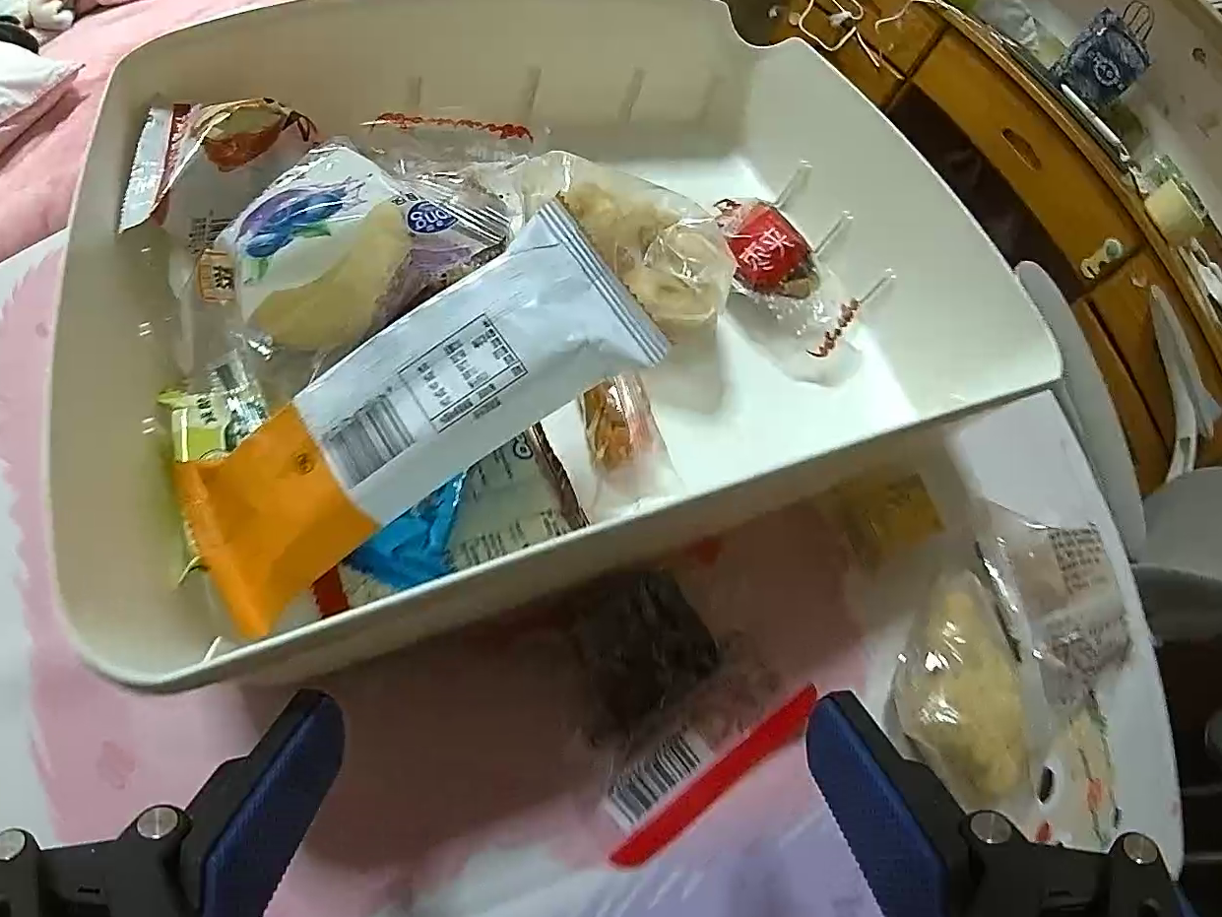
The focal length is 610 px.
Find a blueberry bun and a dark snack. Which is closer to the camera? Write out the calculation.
Blueberry bun: at (322, 259), depth ≈ 14.7 cm
Dark snack: at (642, 658), depth ≈ 17.3 cm
Depths: 14.7 < 17.3
Answer: blueberry bun
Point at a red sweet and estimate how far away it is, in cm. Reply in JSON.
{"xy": [765, 251], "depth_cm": 22.6}
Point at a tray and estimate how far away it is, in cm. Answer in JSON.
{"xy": [120, 594], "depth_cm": 10.6}
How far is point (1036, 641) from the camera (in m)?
0.182
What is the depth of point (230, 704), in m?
0.154
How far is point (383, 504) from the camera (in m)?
0.142
